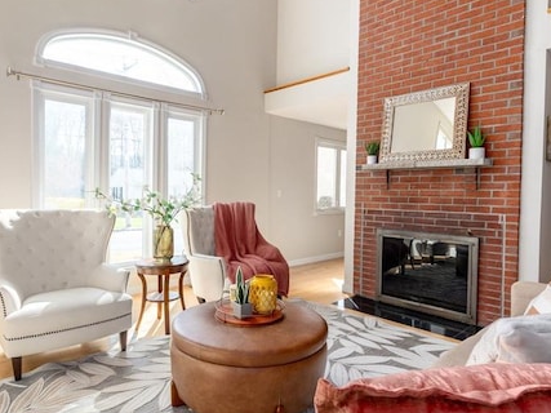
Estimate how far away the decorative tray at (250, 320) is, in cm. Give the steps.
Endpoints: (214, 312), (284, 315)
True size ≈ 36.0 cm
Apparent size = √((284 − 214)² + (315 − 312)²) = 70 px
Focal length ≈ 390 px
Depth = focal length × true size ÷ apparent size = 390 × 36.0 ÷ 70 = 200.6 cm
